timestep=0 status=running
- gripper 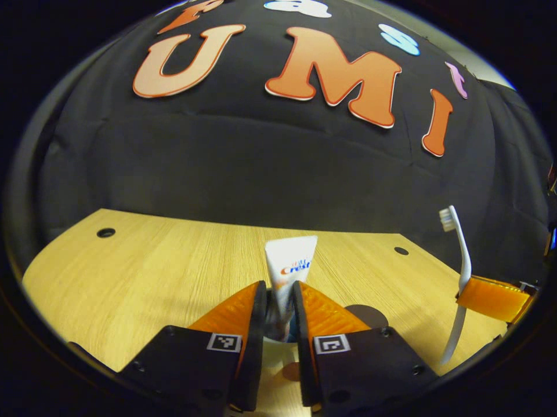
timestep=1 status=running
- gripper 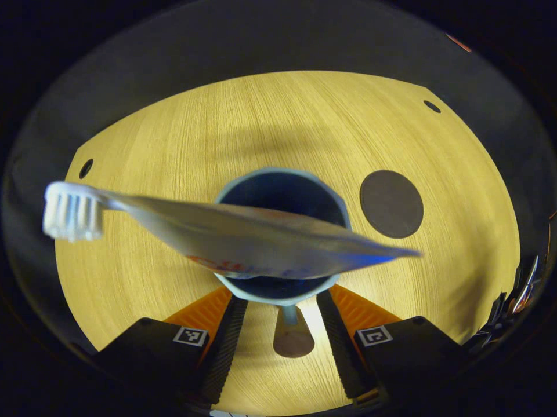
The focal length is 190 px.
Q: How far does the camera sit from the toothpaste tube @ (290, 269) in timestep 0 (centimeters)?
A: 13.4 cm
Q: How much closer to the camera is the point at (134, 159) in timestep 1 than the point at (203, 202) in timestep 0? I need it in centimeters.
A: 23.7 cm
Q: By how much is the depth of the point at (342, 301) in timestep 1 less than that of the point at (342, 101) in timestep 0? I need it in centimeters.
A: 30.5 cm
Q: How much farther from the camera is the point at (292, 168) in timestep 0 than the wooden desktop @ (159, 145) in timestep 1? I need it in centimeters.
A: 22.0 cm
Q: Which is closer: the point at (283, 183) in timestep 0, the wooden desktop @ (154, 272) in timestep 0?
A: the wooden desktop @ (154, 272) in timestep 0
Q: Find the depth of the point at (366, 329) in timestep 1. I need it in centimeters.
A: 6.1 cm
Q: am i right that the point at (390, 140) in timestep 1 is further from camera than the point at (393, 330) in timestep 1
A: yes
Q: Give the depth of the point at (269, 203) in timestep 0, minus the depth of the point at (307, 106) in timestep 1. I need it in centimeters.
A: 24.8 cm
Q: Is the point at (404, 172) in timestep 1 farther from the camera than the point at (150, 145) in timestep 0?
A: no
